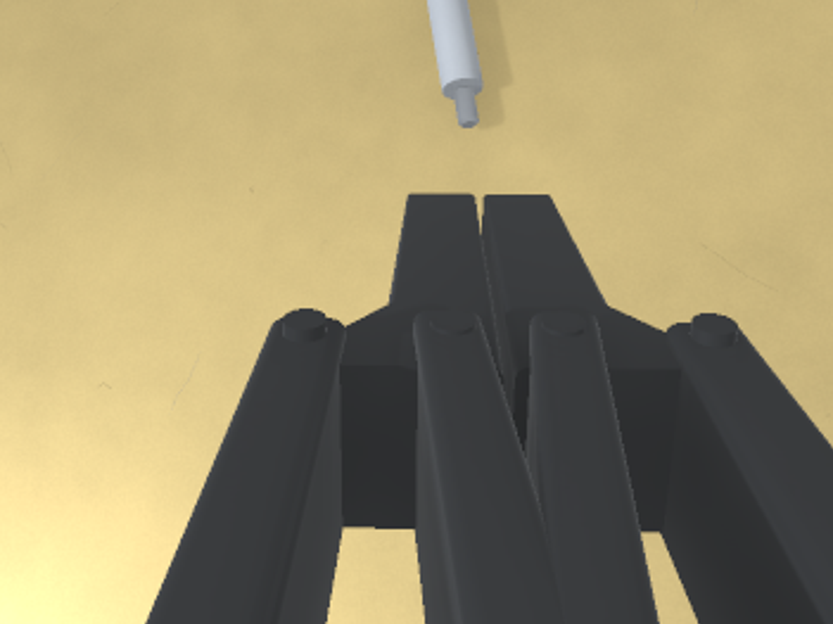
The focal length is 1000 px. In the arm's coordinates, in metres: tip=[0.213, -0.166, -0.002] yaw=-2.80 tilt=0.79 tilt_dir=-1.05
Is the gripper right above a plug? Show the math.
Plug: at (454, 39)
Where the gripper would land if lowered straight down: (526, 396)
Error right in the image ≈ -0.013 m
Error up in the image ≈ 0.094 m
Image right, in the arm's axes = (cos(yaw), sin(yaw)) = (cos(-2.80), sin(-2.80)) = (-0.942, -0.335)
Image up, in the arm's axes = (-sin(yaw), cos(yaw)) = (0.335, -0.942)
Move = error right × image right + error up × image up = -0.013 × (-0.942, -0.335) + 0.094 × (0.335, -0.942) = (0.044, -0.084) m
Goal = tip + move = (0.213, -0.166) + (0.044, -0.084) = (0.257, -0.250) m
Distance to move = √(0.044² + (-0.084)²) = 0.095 m
Lined up (within 0.02 m)? 0.095 ≥ 0.02, so no
